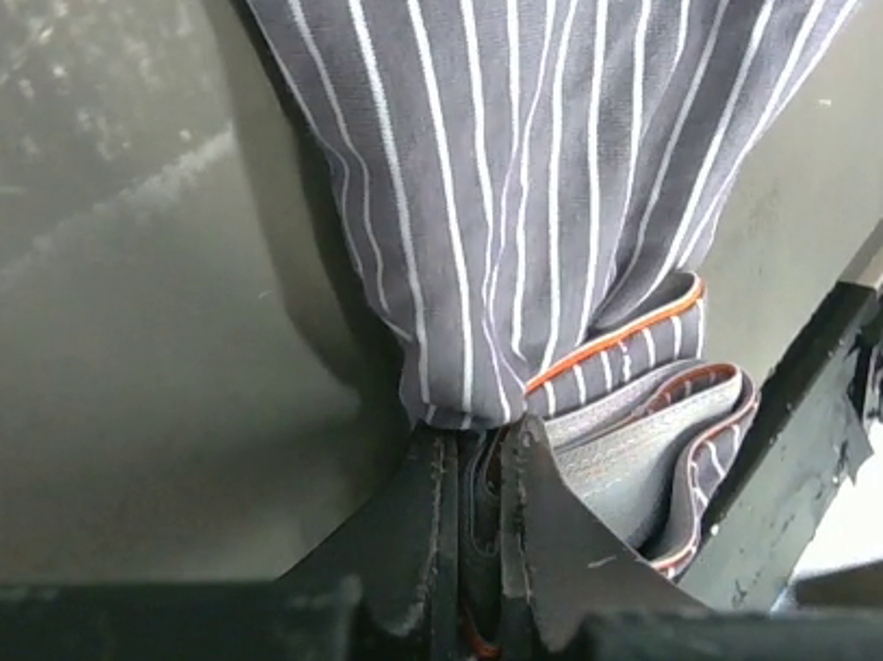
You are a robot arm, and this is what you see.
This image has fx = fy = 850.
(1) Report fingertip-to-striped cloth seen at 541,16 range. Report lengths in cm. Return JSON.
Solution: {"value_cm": 7.0}
